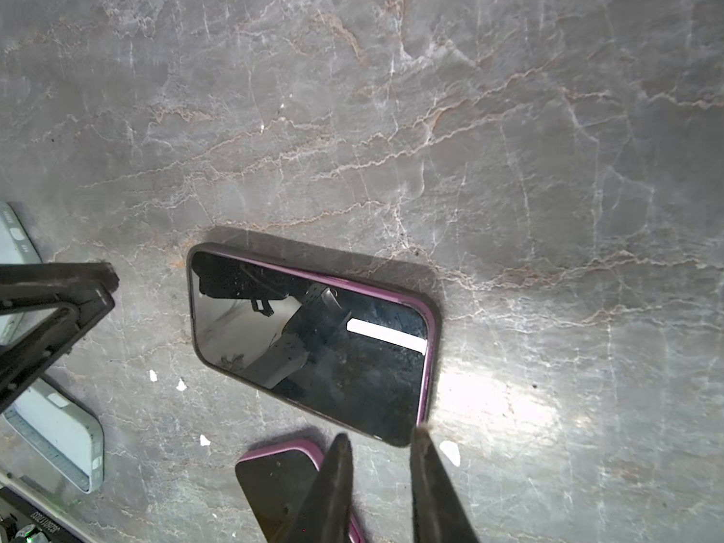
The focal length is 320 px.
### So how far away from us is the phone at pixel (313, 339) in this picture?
About 0.172 m

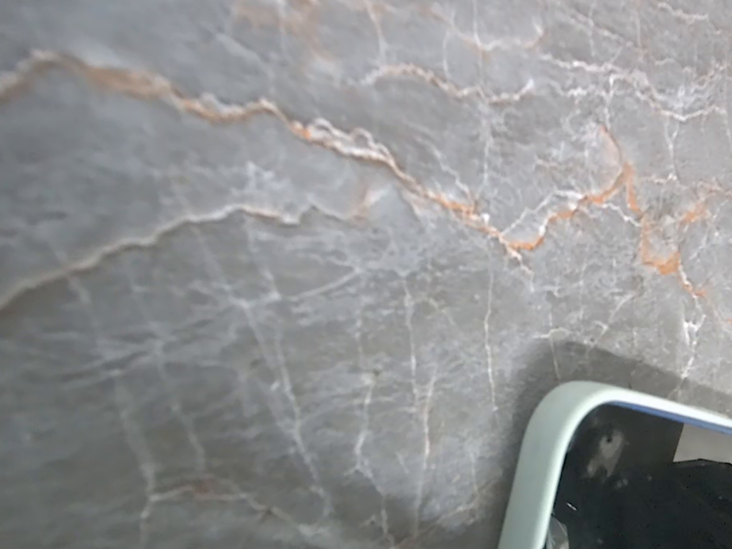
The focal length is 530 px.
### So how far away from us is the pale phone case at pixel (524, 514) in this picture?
About 0.092 m

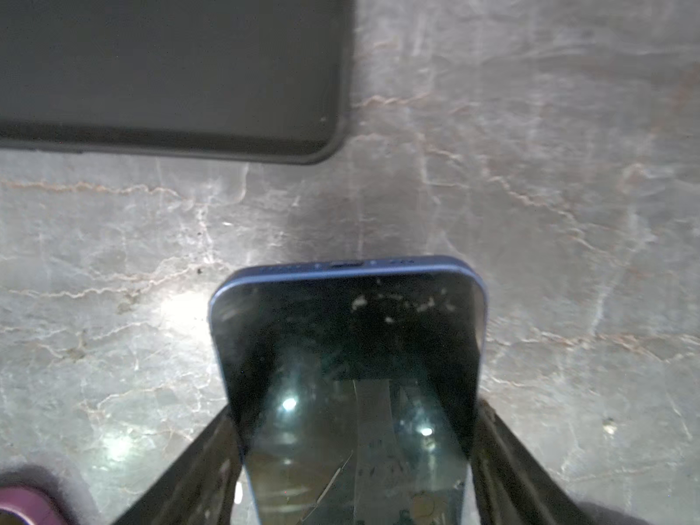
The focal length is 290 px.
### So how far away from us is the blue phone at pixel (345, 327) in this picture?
About 0.075 m

